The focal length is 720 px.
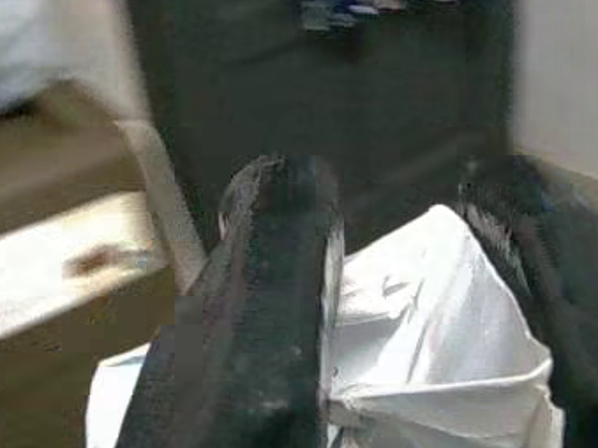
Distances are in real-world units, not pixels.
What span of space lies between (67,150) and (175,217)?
74 mm

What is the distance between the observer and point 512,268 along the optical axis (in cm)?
7.8

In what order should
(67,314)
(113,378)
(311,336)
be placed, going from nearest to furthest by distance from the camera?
(311,336)
(113,378)
(67,314)

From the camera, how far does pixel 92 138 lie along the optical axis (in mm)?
429

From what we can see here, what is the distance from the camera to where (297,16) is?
41.04 inches

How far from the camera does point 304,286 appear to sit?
0.225ft

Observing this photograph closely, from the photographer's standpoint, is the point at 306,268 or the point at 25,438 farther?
the point at 25,438

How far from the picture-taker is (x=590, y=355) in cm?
6.2

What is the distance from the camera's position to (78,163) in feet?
1.36

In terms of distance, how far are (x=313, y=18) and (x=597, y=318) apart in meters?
0.99

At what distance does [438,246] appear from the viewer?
0.09 m

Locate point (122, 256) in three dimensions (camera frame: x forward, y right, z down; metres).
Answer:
(0.429, -0.102, 0.018)

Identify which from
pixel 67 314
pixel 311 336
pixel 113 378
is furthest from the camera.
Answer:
pixel 67 314

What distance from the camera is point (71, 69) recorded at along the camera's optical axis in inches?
20.89

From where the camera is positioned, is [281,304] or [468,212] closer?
[281,304]

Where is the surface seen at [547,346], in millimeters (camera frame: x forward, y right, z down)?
(67, 23, 11)

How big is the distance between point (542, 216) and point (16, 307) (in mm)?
375

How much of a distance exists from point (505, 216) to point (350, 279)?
2.2 centimetres

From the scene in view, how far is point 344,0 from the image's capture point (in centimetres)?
100.5

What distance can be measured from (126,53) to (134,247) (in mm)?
534

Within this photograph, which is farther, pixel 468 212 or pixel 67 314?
pixel 67 314

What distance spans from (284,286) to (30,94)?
48.5cm

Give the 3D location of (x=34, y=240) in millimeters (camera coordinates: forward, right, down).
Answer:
(405, -144, 8)
